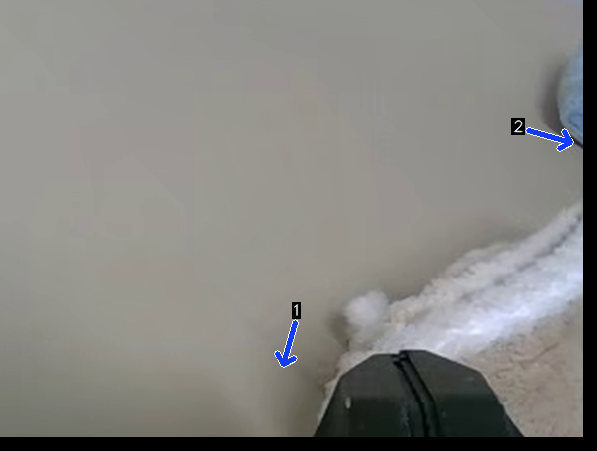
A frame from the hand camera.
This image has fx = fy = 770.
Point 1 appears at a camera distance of 0.166 m.
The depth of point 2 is 0.357 m.
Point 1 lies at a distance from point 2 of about 0.242 m.
